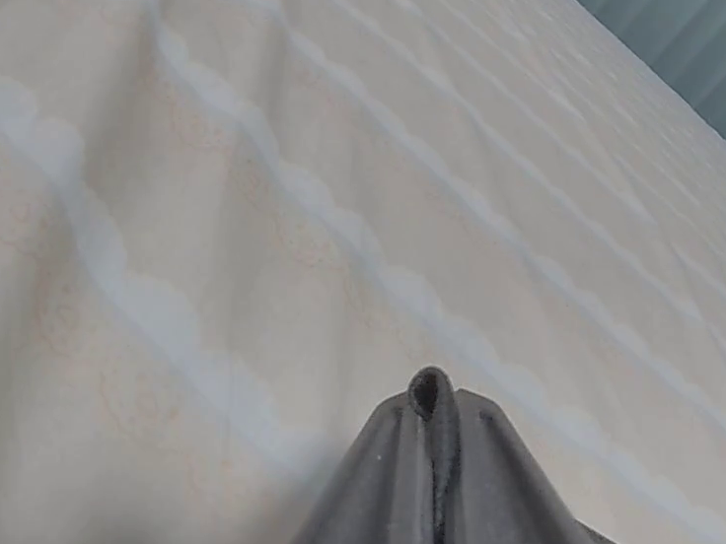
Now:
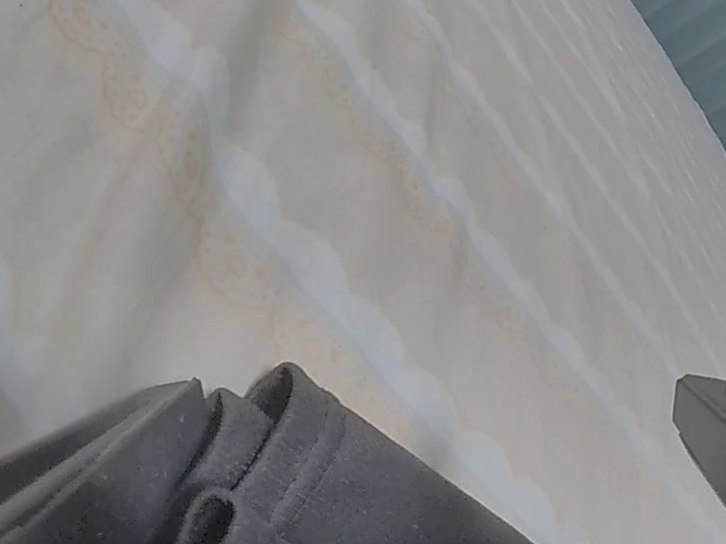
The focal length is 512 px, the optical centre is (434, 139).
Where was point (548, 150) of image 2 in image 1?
[553, 338]
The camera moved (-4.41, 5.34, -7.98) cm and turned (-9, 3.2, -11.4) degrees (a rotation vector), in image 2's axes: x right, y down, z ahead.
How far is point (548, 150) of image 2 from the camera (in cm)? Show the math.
In image 1: (553, 338)
Lens distortion: too large to triangulate
Depth ≈ 30.5 cm
